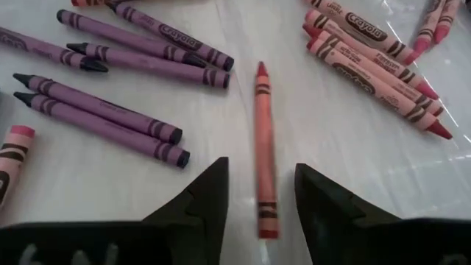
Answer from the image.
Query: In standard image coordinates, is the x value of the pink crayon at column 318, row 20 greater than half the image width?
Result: yes
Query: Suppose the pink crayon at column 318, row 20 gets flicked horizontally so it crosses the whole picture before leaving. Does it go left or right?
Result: left
